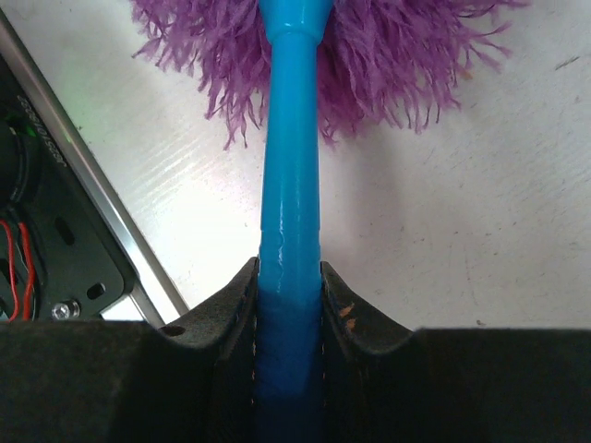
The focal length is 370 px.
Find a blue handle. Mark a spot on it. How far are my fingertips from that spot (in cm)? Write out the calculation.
Where the fingertips would meet: at (290, 268), depth: about 14.9 cm
Blue handle: at (288, 364), depth: about 9.9 cm
Ahead = object depth - fingertip depth = 9.9 - 14.9 = -5.0 cm
Right of the fingertips: about 0.0 cm
Down from the fingertips: about 2.0 cm
Straight-line distance = sqrt(ahead^2 + right^2 + down^2) = sqrt((-5.0)^2 + 0.0^2 + 2.0^2) = 5.4 cm
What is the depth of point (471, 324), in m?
0.17
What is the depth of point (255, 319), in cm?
10.6
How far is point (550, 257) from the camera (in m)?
0.17
